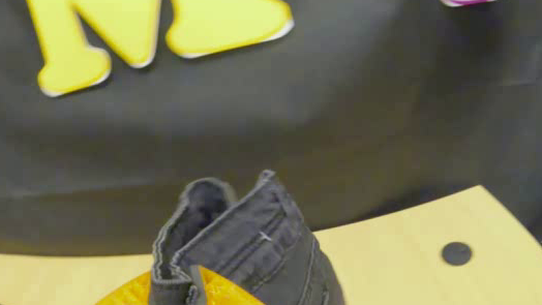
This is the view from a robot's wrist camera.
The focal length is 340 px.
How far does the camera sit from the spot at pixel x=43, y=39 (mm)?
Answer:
about 348mm
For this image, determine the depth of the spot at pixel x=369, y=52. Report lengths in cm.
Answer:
about 39cm
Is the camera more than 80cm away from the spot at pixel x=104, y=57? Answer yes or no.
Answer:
no
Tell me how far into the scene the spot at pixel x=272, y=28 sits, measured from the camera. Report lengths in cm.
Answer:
about 37cm
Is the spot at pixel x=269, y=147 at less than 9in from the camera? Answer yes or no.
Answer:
no
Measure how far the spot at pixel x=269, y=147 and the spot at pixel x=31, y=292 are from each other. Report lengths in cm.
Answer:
about 50cm
